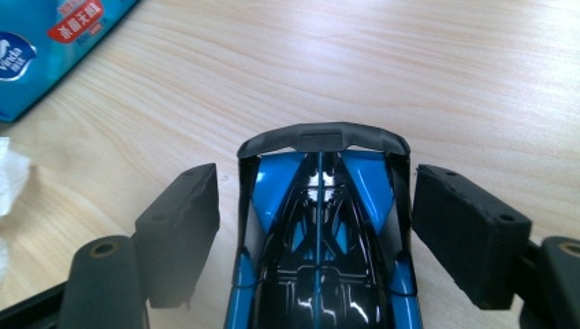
(1) What's the z-distance of pixel <304, 209> from the camera (m)?
Solution: 0.085 metres.
(2) What's the z-distance of pixel <104, 118> from the camera (m)?
Solution: 0.198 metres.
(3) What's the z-distance of pixel <469, 262> from the camera (m)?
Solution: 0.070 metres.
(4) What's the z-distance of pixel <323, 108> from the camera (m)?
Solution: 0.174 metres.
(5) What's the z-distance of pixel <229, 166> from the camera (m)?
Solution: 0.161 metres.
(6) What's the z-distance of pixel <85, 200> from the camera (m)?
Solution: 0.162 metres.
(7) Say the depth of pixel <479, 244>. Give it in m.
Solution: 0.067 metres.
(8) What is the direct line distance between pixel <85, 200> and pixel <229, 166> (m)?
Solution: 0.081 metres.
